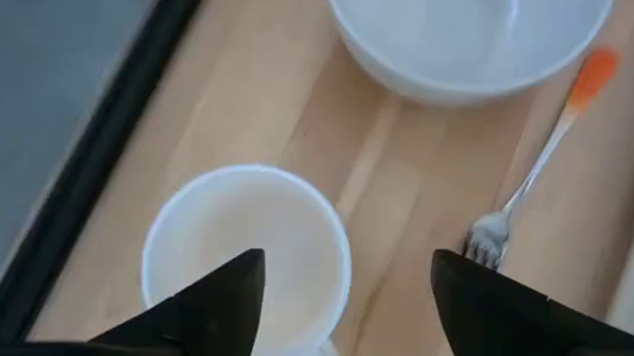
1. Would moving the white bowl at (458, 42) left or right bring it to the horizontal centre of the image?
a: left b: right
a
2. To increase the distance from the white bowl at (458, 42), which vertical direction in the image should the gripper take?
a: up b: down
b
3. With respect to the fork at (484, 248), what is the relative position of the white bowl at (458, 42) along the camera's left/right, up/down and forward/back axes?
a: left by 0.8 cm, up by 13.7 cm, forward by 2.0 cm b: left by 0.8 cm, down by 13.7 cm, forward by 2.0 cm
a
